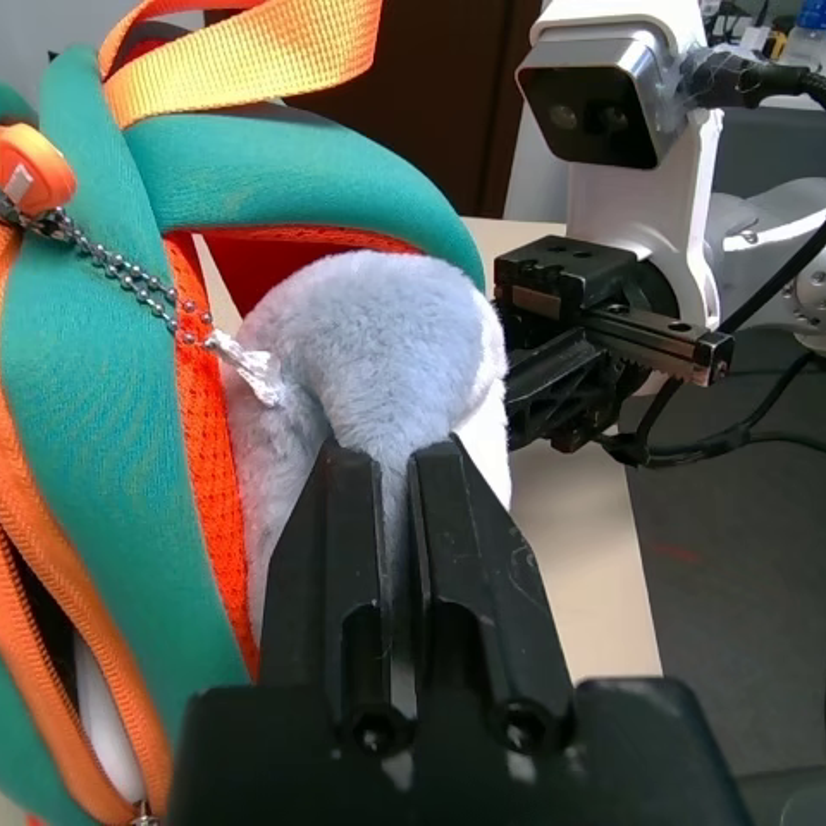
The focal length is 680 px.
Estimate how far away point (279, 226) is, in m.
0.145
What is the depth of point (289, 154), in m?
0.144
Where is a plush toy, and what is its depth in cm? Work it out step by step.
Position in the image: (374, 362)
Edge pixels: (234, 455), (505, 417)
Apparent size = sqrt((505 - 234)**2 + (455 - 417)**2) = 274 px
True size ~ 5.4 cm
Distance from the camera = focal length * true size / apparent size = 680 * 5.4 / 274 = 13.4 cm
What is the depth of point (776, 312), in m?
0.297
